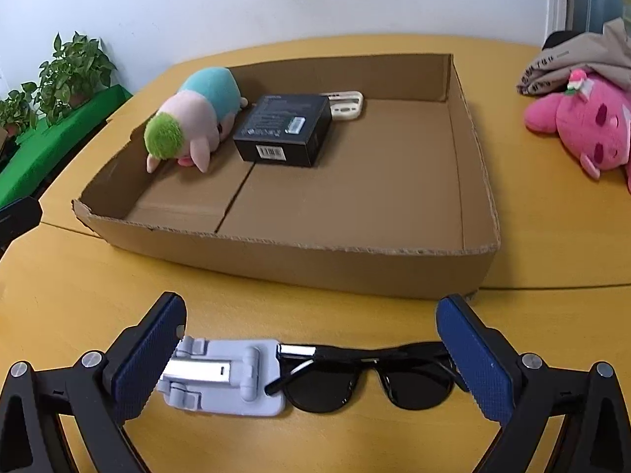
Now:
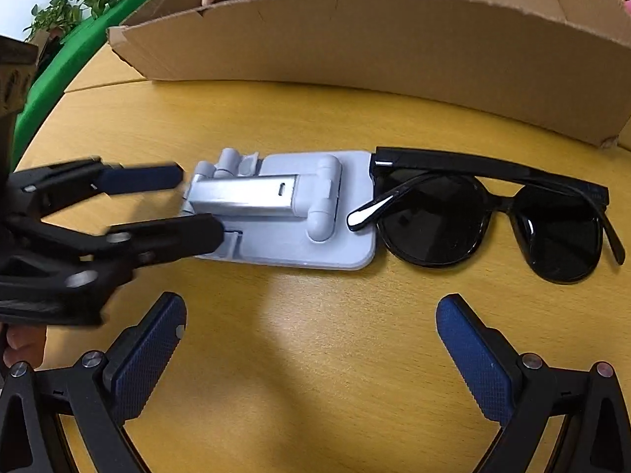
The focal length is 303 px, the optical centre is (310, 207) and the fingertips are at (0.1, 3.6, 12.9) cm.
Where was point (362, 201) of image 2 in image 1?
[273, 377]
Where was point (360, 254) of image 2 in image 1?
[275, 407]
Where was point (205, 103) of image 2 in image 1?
[158, 281]
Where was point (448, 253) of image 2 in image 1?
[331, 404]
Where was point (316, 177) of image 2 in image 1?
[243, 363]
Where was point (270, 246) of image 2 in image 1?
[219, 403]
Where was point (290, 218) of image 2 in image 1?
[230, 387]
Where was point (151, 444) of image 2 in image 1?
out of view
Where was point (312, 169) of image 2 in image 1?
[240, 355]
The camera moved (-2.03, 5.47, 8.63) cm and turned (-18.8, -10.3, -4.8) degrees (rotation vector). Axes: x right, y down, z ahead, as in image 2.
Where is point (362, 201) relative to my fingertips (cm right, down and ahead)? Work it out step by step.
In image 1: (273, 377)
Lens distortion: too large to triangulate
Depth by eye ≈ 13.8 cm
Right of the camera = (x - centre x) × depth / focal length = (362 - 310) × 13.8 / 303 = 2.4 cm
Down from the camera = (y - centre y) × depth / focal length = (201 - 207) × 13.8 / 303 = -0.3 cm
From the fingertips = (right, down, depth) - fingertips = (2.4, -0.3, 13.8) - (0.1, 3.6, 12.9) = (2.3, -3.9, 0.9) cm
Between the fingers? no
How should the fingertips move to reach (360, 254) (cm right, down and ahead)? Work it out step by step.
In image 1: (275, 407)
Lens distortion: too large to triangulate
Depth by eye ≈ 12.9 cm
Right of the camera = (x - centre x) × depth / focal length = (360 - 310) × 12.9 / 303 = 2.1 cm
Down from the camera = (y - centre y) × depth / focal length = (254 - 207) × 12.9 / 303 = 2.0 cm
From the fingertips = (right, down, depth) - fingertips = (2.1, 2.0, 12.9) - (0.1, 3.6, 12.9) = (2.0, -1.6, 0.0) cm
Between the fingers? maybe
